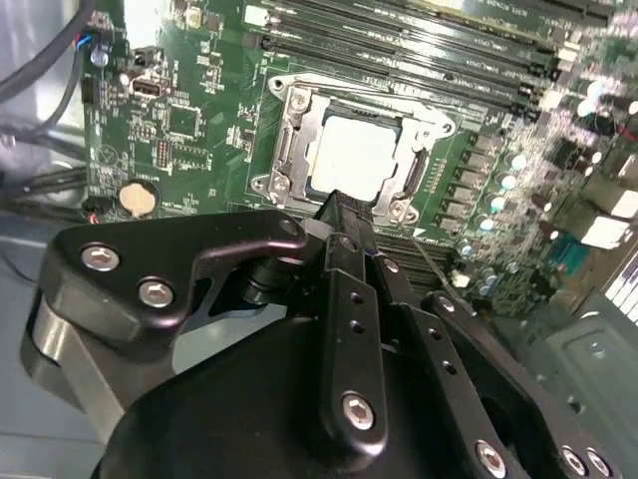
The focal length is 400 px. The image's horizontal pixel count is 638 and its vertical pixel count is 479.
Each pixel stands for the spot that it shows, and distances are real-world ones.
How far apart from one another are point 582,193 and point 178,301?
0.254m

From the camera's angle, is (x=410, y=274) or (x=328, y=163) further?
(x=410, y=274)

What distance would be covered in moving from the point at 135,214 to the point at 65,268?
7.06 inches

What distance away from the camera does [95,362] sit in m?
0.066

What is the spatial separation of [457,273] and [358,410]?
0.204 meters

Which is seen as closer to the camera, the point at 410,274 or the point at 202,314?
the point at 202,314

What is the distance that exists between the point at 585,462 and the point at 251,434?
71 millimetres

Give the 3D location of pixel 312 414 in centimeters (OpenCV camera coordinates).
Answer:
(-0.1, 2.9, 6.5)

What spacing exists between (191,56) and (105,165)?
0.081 meters

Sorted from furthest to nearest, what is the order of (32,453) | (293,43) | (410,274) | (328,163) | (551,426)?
(410,274) → (328,163) → (293,43) → (32,453) → (551,426)

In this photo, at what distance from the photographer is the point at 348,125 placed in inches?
8.22

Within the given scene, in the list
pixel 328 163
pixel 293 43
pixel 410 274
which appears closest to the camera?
pixel 293 43

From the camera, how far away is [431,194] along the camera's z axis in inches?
9.43

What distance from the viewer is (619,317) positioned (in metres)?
0.222

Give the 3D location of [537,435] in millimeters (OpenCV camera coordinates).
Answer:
(49, 44, 86)

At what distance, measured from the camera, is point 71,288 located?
0.219ft

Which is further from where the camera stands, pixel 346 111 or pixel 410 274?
pixel 410 274

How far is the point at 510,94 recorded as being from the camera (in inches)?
8.20

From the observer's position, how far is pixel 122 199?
0.747ft

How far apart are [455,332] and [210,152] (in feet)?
0.544

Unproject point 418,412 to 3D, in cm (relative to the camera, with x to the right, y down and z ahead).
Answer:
(2.0, 3.5, 7.9)

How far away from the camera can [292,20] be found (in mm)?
187

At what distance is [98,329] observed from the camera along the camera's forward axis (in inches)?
2.70
